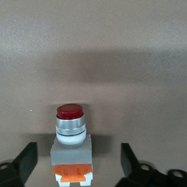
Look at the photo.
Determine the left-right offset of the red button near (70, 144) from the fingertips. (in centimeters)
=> 0.6 cm to the left
